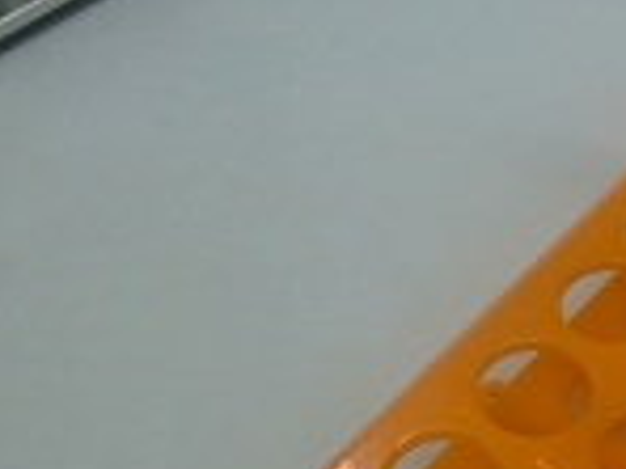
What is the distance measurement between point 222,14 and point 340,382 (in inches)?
7.38

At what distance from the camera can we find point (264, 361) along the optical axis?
0.23 m

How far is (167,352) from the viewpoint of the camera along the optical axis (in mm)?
235

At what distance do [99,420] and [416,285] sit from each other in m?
0.09

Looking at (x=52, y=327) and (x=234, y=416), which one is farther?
(x=52, y=327)

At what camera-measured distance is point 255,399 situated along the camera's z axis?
218 millimetres

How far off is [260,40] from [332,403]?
0.549ft

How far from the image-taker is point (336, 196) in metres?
0.27

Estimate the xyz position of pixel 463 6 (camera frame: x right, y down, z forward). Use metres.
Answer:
(0.052, -0.079, 0.325)

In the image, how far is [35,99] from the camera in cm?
33.8

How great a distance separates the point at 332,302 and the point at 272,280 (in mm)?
19

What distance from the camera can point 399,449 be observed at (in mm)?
141

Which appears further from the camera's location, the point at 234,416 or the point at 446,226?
the point at 446,226

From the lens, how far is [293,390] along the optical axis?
0.22 m

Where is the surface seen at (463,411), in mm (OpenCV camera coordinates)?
(24, 28, 145)

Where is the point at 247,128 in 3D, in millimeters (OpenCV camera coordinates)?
(-21, -33, 299)

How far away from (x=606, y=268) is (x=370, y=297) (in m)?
0.08

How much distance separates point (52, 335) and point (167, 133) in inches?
3.44

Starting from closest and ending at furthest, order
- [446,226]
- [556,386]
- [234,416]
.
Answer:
[556,386]
[234,416]
[446,226]

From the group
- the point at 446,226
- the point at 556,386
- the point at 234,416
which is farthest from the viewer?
the point at 446,226

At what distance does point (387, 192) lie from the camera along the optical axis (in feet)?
0.86

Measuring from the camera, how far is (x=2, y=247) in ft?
0.92
